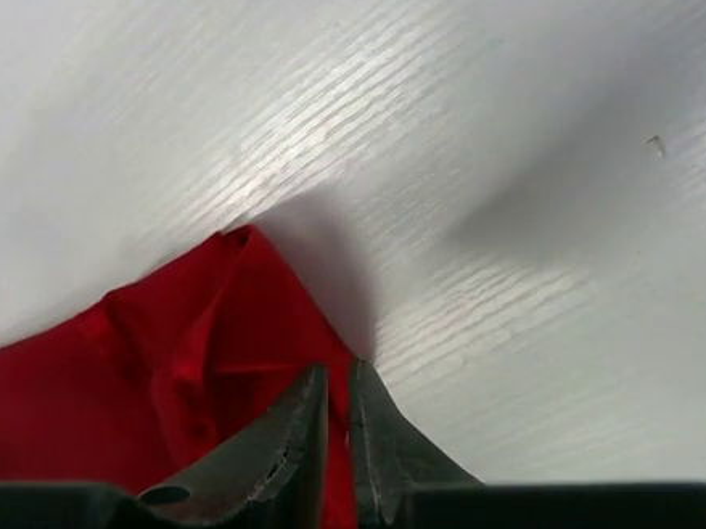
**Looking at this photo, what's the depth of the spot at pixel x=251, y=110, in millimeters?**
181 millimeters

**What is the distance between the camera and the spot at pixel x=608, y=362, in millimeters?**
179 millimeters

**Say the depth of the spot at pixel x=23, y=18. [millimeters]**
191 millimeters

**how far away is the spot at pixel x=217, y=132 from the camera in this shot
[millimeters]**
187 millimeters

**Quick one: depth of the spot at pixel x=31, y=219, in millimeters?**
220 millimeters

